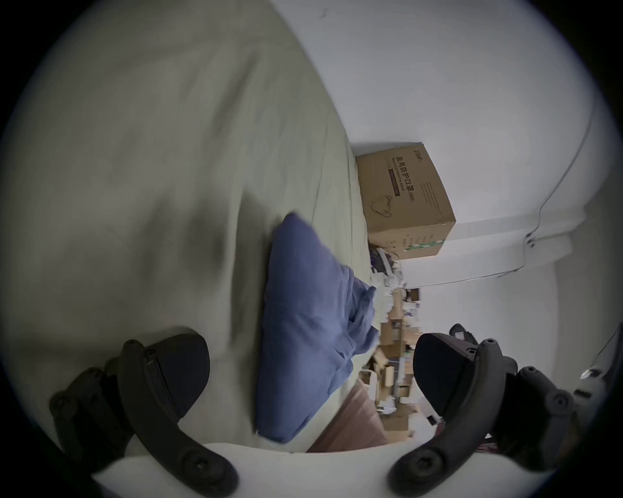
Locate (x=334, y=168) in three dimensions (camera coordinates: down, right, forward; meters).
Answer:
(-0.197, 0.053, 0.414)

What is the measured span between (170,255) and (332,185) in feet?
1.135

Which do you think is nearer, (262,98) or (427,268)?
(262,98)

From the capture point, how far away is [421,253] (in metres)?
1.148

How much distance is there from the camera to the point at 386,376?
1.304 meters

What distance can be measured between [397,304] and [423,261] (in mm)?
1383

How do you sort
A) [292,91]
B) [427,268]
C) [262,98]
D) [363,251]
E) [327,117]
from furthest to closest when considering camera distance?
[427,268], [363,251], [327,117], [292,91], [262,98]

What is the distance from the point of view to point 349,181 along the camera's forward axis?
2.091 ft

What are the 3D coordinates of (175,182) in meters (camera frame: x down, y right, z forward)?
(-0.034, -0.069, 0.073)

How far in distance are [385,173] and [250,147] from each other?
106.6cm

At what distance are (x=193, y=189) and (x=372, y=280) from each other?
0.866 metres

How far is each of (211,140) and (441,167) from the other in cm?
161.1

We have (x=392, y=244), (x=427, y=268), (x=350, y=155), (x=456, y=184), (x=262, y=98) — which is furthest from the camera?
(x=427, y=268)

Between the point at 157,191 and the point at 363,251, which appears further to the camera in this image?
the point at 363,251

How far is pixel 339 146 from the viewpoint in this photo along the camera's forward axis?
580 millimetres

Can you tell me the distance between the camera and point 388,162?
101.5 cm

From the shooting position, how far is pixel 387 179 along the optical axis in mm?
980

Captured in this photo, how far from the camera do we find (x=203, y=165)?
8.9 centimetres

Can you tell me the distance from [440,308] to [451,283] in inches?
17.97

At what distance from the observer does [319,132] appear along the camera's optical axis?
0.350m

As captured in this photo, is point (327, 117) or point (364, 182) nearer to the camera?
point (327, 117)

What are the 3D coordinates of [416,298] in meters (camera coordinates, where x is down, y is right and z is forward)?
(0.811, 1.749, 2.713)

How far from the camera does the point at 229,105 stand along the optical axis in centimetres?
10.9
